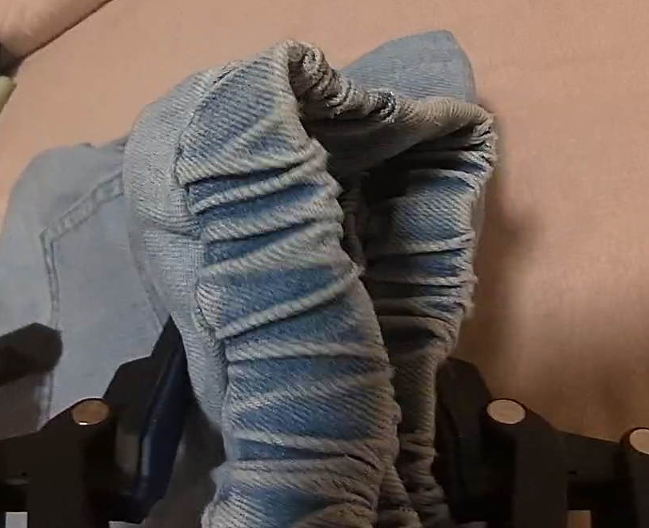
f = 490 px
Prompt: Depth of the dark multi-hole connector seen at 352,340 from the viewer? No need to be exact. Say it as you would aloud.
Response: Can't see any dark multi-hole connector.

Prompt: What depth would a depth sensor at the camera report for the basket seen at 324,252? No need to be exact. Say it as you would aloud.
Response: Not in this picture.

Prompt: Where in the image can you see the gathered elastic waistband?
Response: 299,284

